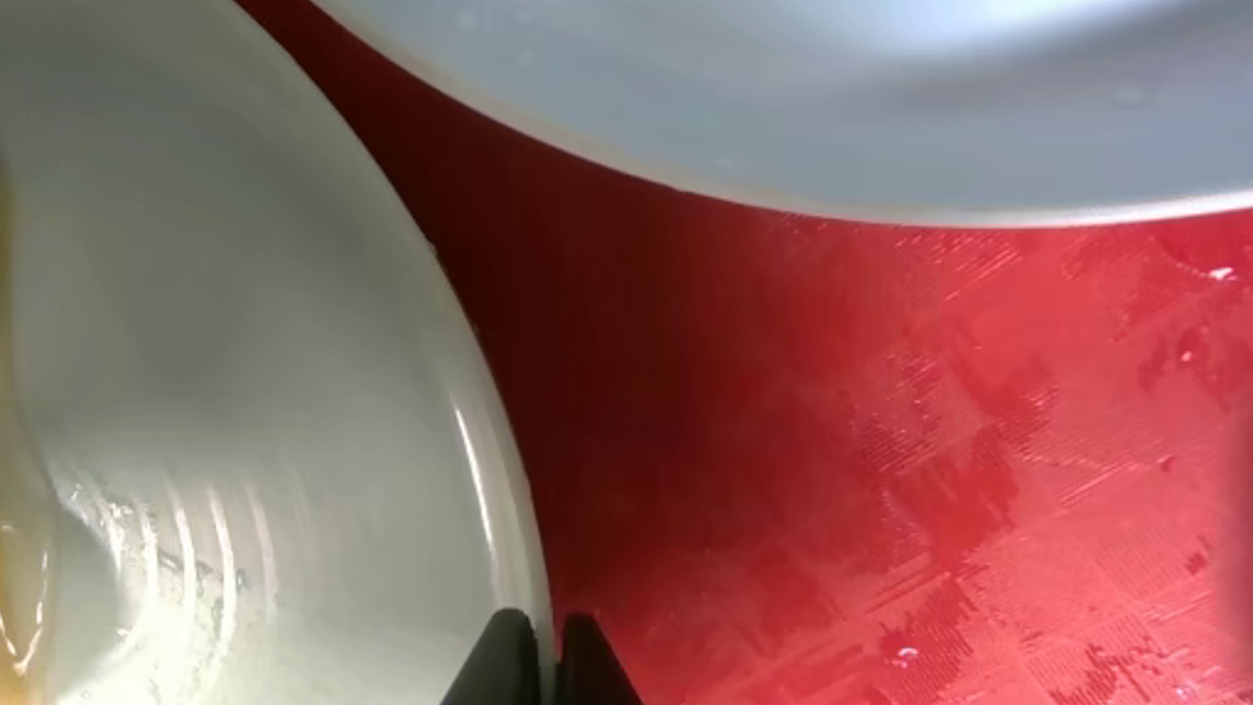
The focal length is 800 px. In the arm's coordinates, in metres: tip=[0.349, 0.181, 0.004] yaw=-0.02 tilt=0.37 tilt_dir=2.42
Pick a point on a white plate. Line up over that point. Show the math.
White plate: at (261, 401)
Going straight down, the gripper lands at: (562, 609)
Error right in the image ≈ -0.043 m
Error up in the image ≈ 0.024 m
Image right, in the arm's axes = (cos(yaw), sin(yaw)) = (cos(-0.02), sin(-0.02)) = (1.000, -0.020)
Image up, in the arm's axes = (-sin(yaw), cos(yaw)) = (0.020, 1.000)
Move = error right * image right + error up * image up = -0.043 * (1.000, -0.020) + 0.024 * (0.020, 1.000) = (-0.043, 0.025) m
Goal = tip + move = (0.349, 0.181) + (-0.043, 0.025) = (0.306, 0.206) m
Distance to move = sqrt((-0.043)^2 + 0.025^2) = 0.050 m
Lined up before the move (within 0.02 m)? 0.050 >= 0.02, so no
